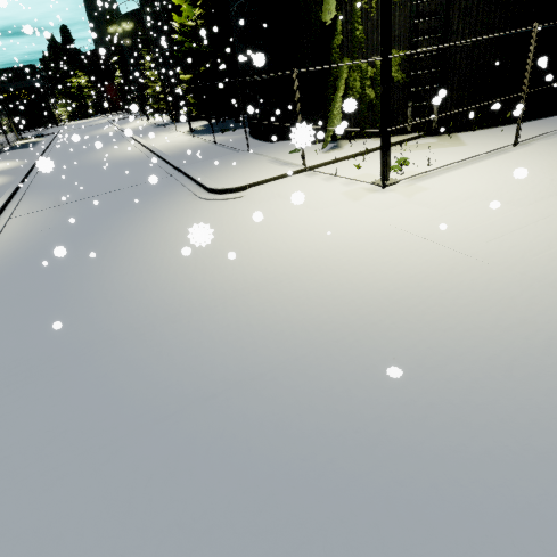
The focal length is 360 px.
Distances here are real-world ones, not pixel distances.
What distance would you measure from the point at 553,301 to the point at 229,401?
462 cm

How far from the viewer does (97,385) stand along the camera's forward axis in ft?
16.3

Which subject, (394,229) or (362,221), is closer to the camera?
(394,229)

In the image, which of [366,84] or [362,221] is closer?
[362,221]

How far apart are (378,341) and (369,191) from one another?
5891 millimetres

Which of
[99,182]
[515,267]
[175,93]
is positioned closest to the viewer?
[515,267]

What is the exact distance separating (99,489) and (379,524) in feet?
8.95

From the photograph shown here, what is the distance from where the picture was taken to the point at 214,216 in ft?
33.7

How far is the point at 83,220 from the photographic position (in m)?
11.9

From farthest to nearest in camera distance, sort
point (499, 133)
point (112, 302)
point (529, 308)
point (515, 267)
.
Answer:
point (499, 133) → point (112, 302) → point (515, 267) → point (529, 308)

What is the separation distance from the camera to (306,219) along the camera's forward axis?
9149 mm

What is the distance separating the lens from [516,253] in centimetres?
651

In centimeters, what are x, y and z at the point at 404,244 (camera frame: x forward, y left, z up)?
(732, -245, 68)

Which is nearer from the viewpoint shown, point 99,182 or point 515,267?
point 515,267

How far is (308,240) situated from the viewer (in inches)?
317

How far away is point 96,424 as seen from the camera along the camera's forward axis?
4385mm

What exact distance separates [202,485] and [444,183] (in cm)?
900

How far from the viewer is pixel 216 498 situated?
11.4 feet

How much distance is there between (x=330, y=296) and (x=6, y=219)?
44.6ft

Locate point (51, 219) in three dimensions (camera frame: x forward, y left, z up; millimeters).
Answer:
(12547, 8185, 2146)

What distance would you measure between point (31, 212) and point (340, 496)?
1547 cm

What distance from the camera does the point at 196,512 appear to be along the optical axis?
3.38 meters

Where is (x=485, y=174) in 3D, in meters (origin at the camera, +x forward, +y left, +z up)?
(9.74, -5.31, 2.69)
